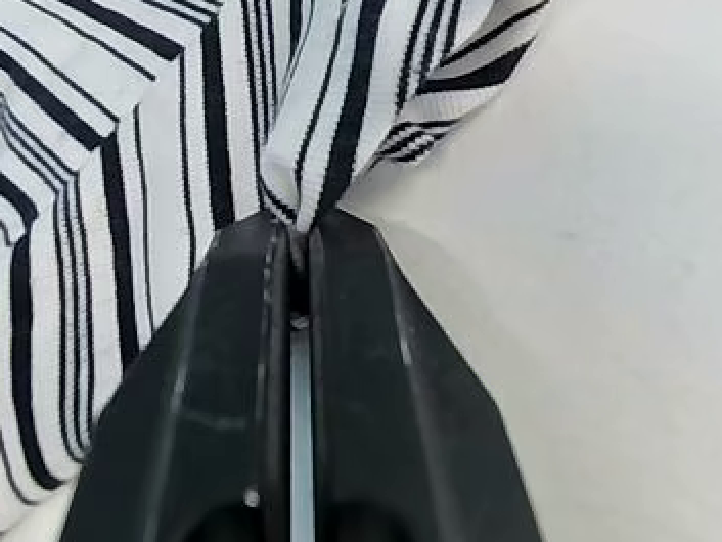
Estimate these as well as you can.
Prompt: Report the depth value at the T-shirt sleeve at <414, 1>. Use metres.
Response: The camera is separated from the T-shirt sleeve at <414, 1> by 0.090 m.

Prompt: From where this photo was taken, how far away is the point at <571, 150> in metres?
Response: In this image, the depth of the point at <571, 150> is roughly 0.094 m.

Prompt: How far back from the lens is the point at <594, 405> in metres?
Response: The point at <594, 405> appears at a camera distance of 0.089 m.

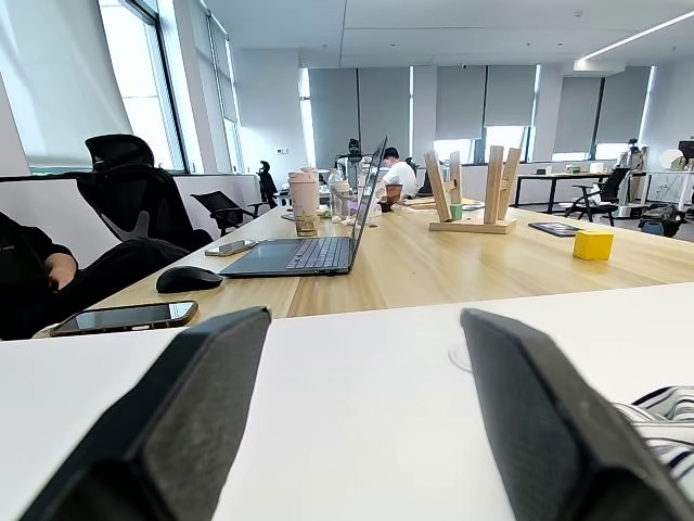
Prompt: Report the depth value at the point at <376, 234>. Use metres.
Response: The camera is separated from the point at <376, 234> by 0.835 m.

Prompt: From where this photo was taken, how far away is the point at <393, 215> in metres?
Response: In this image, the depth of the point at <393, 215> is roughly 1.157 m.

Prompt: How far back from the lens is the point at <309, 295> in metres?
Response: The point at <309, 295> appears at a camera distance of 0.452 m.

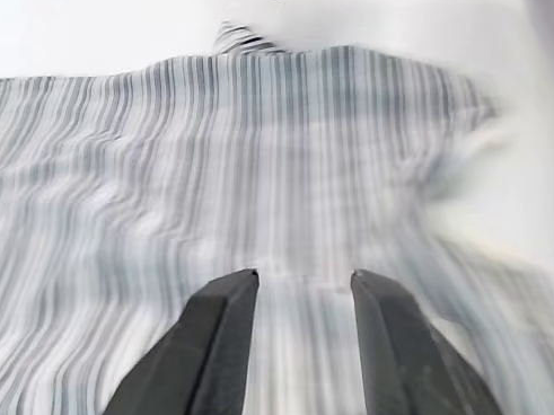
Prompt: Report the depth value at the shirt at <208, 176>. Use metres.
Response: The camera is separated from the shirt at <208, 176> by 0.243 m.

Prompt: From where this photo was taken, how far away is the point at <279, 126> in metres?
Response: In this image, the depth of the point at <279, 126> is roughly 0.263 m.

Prompt: How far back from the lens is the point at <327, 184> in metres?
Response: The point at <327, 184> appears at a camera distance of 0.227 m.

